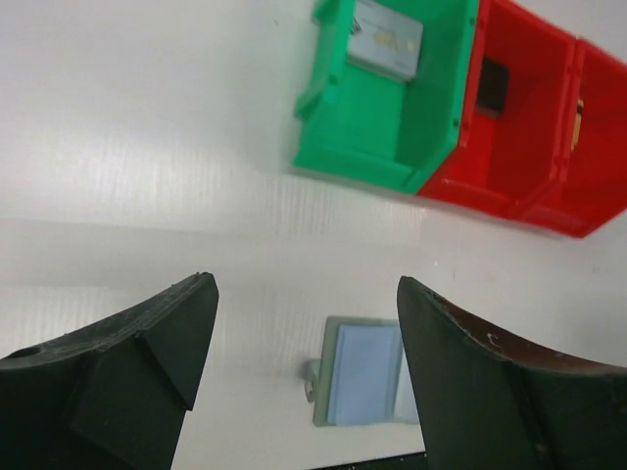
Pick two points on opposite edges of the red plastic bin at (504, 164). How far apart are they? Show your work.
True span ≈ 17.8 cm
Edge pixels: (480, 211), (542, 20)
Span in pixels = √((542 − 480)² + (211 − 20)²) = 201 px
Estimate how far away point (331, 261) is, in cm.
35.9
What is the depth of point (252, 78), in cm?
32.5
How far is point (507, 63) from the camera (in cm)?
40.1
